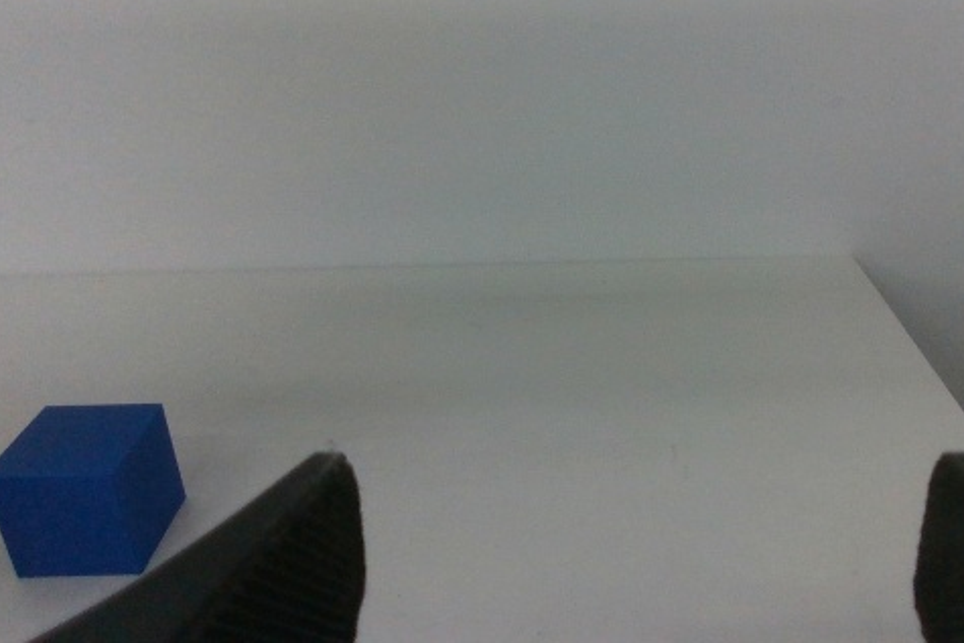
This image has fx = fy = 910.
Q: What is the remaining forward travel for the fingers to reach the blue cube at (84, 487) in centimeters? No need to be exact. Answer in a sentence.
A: The approach depth from the fingertips to the blue cube at (84, 487) is about 20 centimetres.
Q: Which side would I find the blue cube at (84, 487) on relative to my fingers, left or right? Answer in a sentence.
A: From the hand's current position, the blue cube at (84, 487) is to the left.
